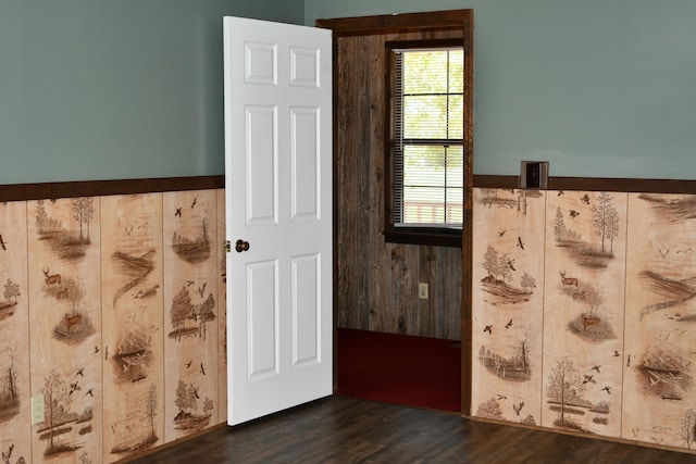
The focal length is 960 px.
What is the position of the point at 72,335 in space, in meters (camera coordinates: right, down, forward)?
(-1.18, 0.44, 4.11)

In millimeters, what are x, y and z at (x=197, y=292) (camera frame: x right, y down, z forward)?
(-747, 302, 4785)

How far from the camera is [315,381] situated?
5.37 m

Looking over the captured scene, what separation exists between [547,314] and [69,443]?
93.5 inches

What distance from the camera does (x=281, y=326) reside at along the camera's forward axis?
16.7ft

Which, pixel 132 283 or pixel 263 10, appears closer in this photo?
pixel 132 283

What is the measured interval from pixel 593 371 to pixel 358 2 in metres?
2.33

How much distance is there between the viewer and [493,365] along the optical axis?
5062 millimetres

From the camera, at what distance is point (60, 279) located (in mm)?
4047

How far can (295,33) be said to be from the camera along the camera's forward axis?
5043 millimetres

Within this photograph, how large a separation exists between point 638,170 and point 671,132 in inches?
9.1

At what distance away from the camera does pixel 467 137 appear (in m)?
5.00

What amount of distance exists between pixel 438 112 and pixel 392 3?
193 centimetres

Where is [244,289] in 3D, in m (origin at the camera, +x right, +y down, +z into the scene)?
(-0.52, 0.29, 4.86)

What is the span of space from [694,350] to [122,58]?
295 cm

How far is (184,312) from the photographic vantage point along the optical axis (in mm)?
4711

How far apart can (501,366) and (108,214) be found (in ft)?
7.10

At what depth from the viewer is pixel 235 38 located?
15.4 ft

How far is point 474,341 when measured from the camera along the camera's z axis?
5.11 metres
